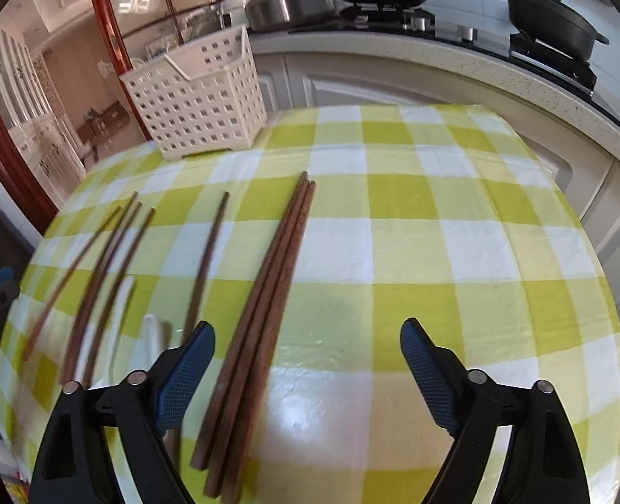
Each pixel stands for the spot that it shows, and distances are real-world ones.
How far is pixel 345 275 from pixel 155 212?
0.717 feet

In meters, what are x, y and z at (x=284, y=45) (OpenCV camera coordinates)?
(-0.059, -0.485, 0.476)

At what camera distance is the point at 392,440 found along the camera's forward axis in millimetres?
108

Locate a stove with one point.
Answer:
(550, 63)

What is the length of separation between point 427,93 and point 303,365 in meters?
0.474

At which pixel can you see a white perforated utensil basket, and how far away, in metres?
(206, 101), 0.242 metres

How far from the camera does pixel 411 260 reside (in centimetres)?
17.3

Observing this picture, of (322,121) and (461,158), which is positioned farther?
(322,121)

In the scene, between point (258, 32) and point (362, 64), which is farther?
point (258, 32)

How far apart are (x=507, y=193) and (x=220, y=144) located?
12.78 inches

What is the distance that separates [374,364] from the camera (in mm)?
136

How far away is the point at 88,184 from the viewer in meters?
0.373

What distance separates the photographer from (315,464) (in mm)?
105

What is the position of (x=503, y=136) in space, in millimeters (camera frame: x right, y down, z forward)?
(264, -160, 262)

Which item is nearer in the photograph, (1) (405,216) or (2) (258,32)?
(1) (405,216)

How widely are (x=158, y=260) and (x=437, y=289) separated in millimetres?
227

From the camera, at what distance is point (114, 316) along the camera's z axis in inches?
6.85

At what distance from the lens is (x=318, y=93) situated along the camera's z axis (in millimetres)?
569

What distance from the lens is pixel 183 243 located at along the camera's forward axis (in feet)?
0.708
